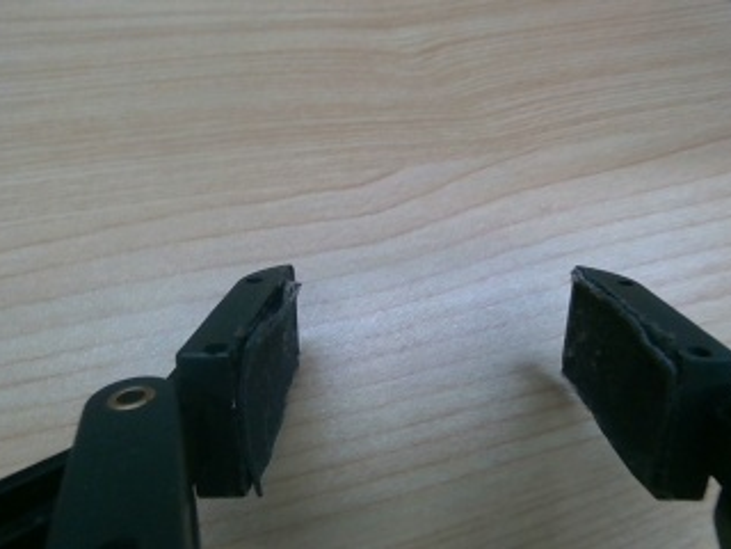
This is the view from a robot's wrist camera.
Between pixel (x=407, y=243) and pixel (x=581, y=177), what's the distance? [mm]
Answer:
55 mm
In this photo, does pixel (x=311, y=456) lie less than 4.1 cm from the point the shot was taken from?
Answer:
No.
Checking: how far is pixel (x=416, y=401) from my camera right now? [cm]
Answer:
Its depth is about 10.6 cm.
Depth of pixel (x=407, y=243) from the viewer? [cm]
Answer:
Somewhere near 12.6 cm.
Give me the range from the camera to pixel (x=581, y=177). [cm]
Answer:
Estimated at 13.7 cm.
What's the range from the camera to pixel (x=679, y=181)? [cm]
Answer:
Close to 13.6 cm.
